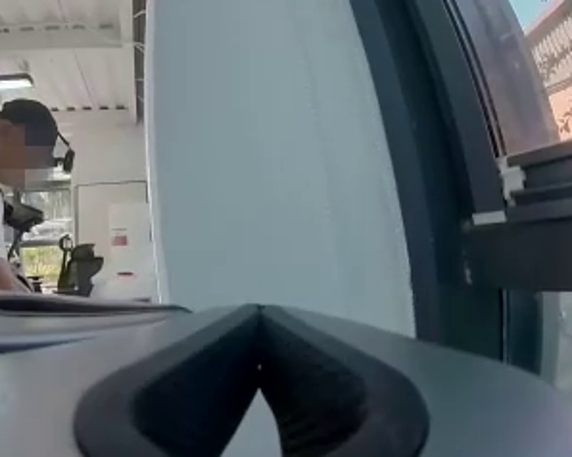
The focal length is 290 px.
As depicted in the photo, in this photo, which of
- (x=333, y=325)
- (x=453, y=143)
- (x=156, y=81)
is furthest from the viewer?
(x=453, y=143)

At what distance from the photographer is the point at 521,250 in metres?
0.224

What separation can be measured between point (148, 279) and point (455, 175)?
1.633m

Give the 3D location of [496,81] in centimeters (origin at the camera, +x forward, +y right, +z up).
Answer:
(22.9, 21.1, 13.3)

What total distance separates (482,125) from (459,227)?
10.2cm

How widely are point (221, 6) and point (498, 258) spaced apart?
1.135 ft

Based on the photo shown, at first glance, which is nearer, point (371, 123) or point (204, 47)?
point (204, 47)

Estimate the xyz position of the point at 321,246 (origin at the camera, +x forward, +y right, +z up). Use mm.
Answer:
(247, 30, -16)

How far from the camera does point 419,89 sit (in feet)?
0.872

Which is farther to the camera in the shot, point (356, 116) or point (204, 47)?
point (356, 116)

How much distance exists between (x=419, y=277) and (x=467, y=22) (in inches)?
10.48

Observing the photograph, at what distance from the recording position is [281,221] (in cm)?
22.9

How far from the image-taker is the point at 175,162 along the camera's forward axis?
7.66 inches

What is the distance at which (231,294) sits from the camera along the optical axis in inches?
8.20

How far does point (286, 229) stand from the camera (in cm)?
23.1

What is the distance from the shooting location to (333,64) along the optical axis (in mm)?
260

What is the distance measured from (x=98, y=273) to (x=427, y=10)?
115.62 inches

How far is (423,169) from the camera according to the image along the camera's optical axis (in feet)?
0.870

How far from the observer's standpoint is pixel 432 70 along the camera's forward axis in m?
0.262

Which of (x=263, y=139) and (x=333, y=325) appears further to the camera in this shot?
(x=263, y=139)

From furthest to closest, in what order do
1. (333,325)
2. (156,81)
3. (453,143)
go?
(453,143) > (156,81) > (333,325)

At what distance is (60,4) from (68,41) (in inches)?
15.51

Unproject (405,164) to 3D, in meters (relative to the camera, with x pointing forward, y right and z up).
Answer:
(0.275, 0.121, 0.061)
